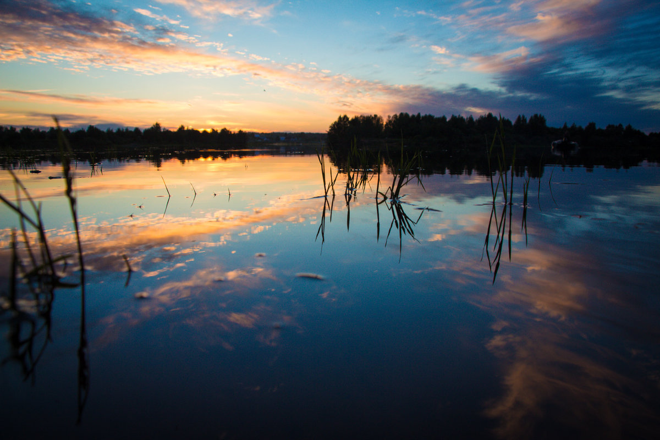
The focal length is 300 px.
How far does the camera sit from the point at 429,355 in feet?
5.00

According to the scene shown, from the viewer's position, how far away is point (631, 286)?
2189 millimetres

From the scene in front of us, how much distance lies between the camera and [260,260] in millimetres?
2693

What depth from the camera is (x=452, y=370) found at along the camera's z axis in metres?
1.42

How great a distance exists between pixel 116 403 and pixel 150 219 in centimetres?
320

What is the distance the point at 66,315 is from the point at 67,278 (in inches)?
25.8

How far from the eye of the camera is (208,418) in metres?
1.18

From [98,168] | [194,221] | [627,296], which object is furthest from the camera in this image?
[98,168]

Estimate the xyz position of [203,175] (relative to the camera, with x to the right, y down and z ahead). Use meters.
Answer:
(-3.76, -1.31, 9.05)

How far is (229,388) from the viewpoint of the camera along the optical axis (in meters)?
1.32

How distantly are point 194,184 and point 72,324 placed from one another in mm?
5877

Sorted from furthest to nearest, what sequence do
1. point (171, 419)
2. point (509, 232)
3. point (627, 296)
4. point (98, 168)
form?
point (98, 168), point (509, 232), point (627, 296), point (171, 419)

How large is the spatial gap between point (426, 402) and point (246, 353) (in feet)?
2.85

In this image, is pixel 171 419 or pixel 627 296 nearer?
pixel 171 419

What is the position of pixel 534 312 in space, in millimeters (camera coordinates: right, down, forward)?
(1278, 576, 1908)

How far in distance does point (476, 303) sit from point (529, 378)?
653 mm

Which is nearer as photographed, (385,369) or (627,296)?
(385,369)

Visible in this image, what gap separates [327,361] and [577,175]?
10.8 metres

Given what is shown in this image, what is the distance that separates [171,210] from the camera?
14.8 ft

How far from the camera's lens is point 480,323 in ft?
5.86

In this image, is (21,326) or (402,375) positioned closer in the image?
(402,375)

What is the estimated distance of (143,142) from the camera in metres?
45.5

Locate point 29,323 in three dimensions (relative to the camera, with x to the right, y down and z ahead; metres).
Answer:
(-1.69, 0.58, 1.71)
